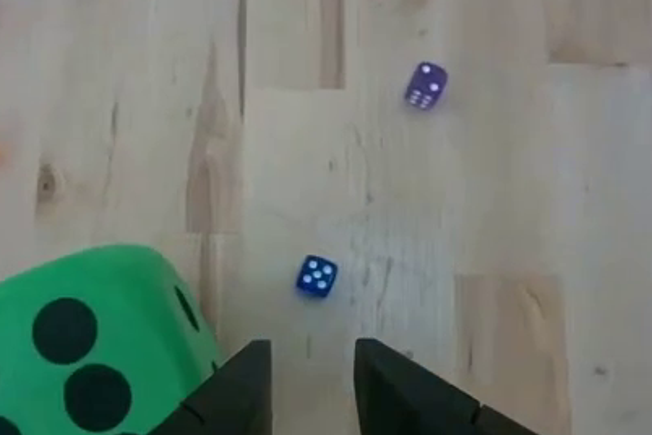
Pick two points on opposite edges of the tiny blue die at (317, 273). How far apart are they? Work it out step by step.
Actual size ≈ 1.6 cm
Opposite edges: (310, 296), (323, 258)
Apparent size = √((323 - 310)² + (296 - 258)²) = 40 px
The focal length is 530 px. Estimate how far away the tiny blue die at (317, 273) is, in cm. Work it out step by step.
Depth = focal length × actual size / apparent size = 530 × 1.6 / 40 = 21.2 cm
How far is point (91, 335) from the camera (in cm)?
13.4
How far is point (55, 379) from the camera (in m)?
0.132
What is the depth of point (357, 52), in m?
0.230
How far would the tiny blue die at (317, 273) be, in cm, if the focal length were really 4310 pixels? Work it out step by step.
Depth = focal length × actual size / apparent size = 4310 × 1.6 / 40 = 172.4 cm
